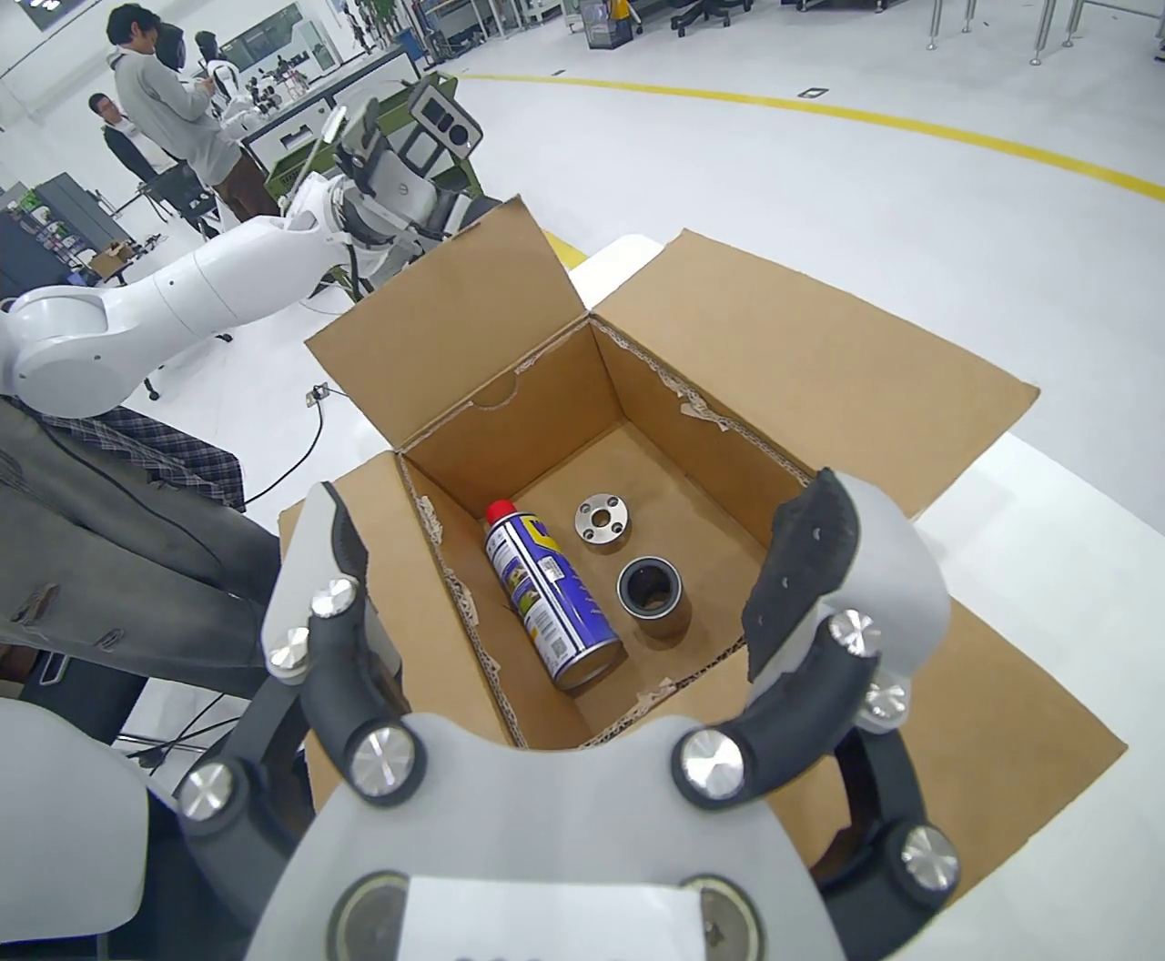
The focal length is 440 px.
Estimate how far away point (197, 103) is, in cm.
171.8
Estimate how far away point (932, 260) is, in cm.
129.2
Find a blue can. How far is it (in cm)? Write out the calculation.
Position in the image: (544, 591)
Edges: (515, 609), (575, 571)
Span in the image = sqrt((575 - 515)^2 + (609 - 571)^2) = 71 px
True span ≈ 6.1 cm
Depth = focal length * true span / span in the image = 440 * 6.1 / 71 = 37.8 cm
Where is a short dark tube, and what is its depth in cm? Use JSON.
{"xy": [651, 591], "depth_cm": 37.2}
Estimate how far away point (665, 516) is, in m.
0.45
